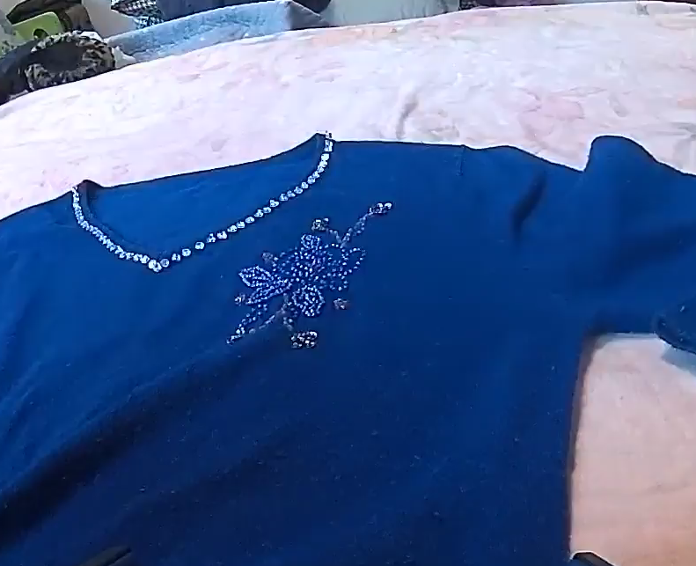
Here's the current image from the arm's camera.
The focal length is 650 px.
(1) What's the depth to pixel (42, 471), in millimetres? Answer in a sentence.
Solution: In camera coordinates, pixel (42, 471) has a depth of 219 millimetres.
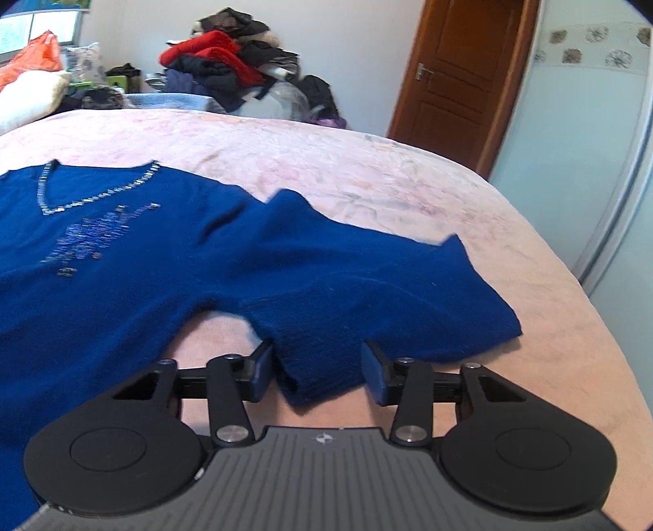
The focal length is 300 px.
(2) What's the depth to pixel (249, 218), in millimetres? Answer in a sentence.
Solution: In camera coordinates, pixel (249, 218) has a depth of 241 millimetres.
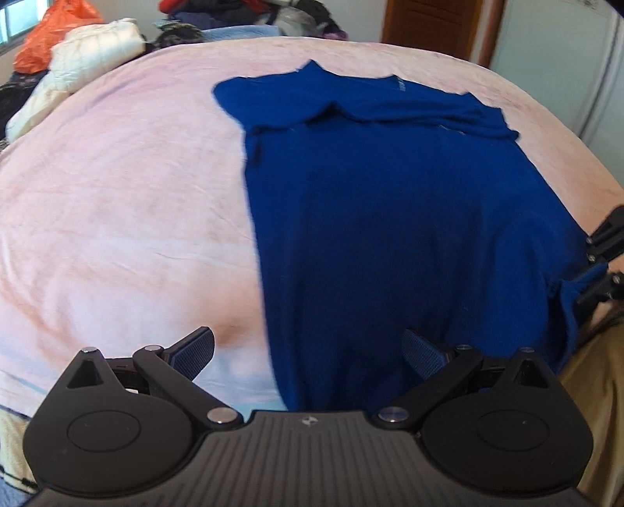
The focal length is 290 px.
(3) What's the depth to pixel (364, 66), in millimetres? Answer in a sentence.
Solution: In camera coordinates, pixel (364, 66) has a depth of 515 millimetres.
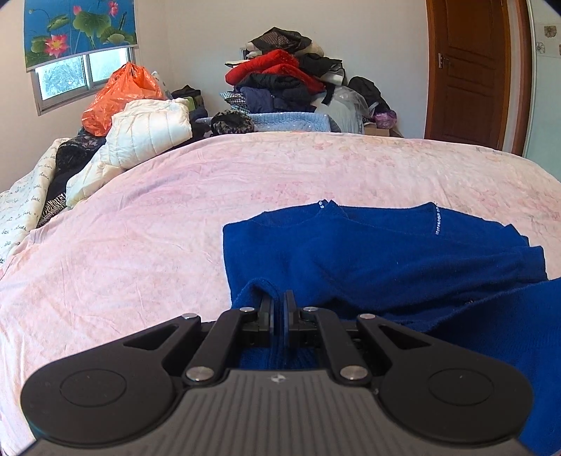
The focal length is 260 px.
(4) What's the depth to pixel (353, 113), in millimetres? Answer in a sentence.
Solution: In camera coordinates, pixel (353, 113) has a depth of 1740 millimetres.
